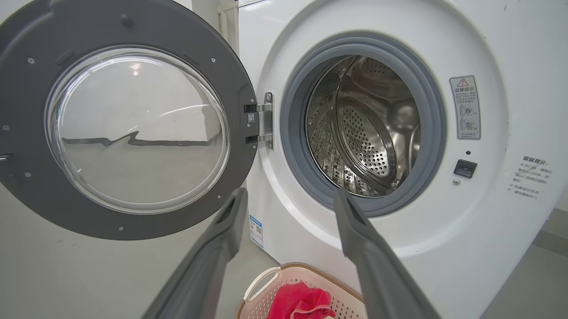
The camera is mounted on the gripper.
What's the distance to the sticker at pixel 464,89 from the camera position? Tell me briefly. Roughly 11 in.
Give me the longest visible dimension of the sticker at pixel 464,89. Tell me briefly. About 3 in.
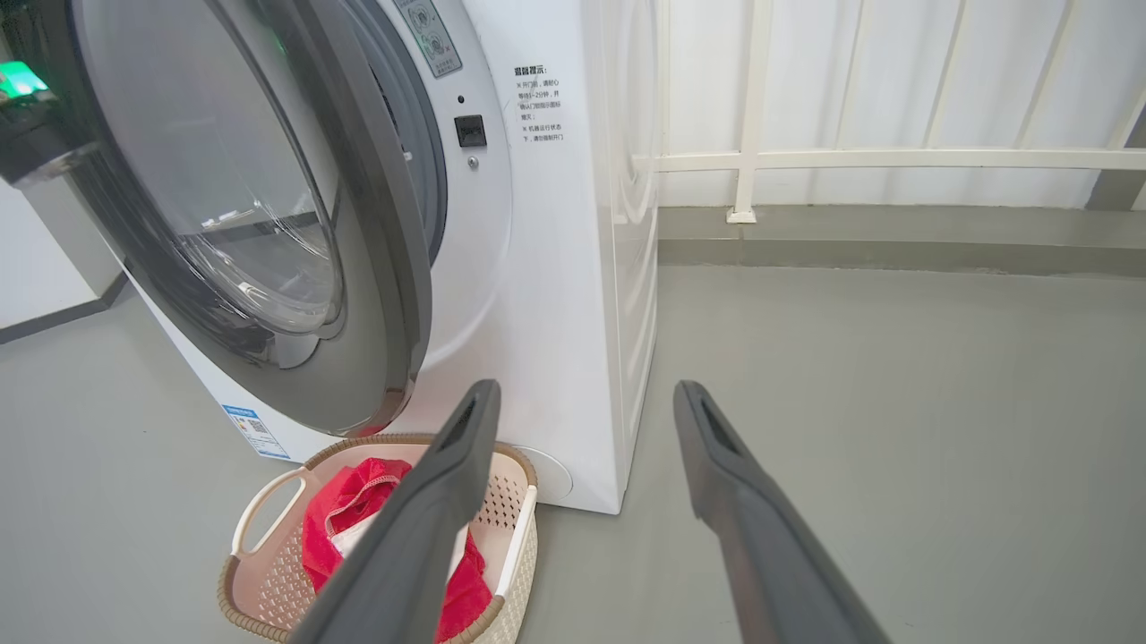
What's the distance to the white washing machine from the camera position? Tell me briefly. Roughly 13 in.
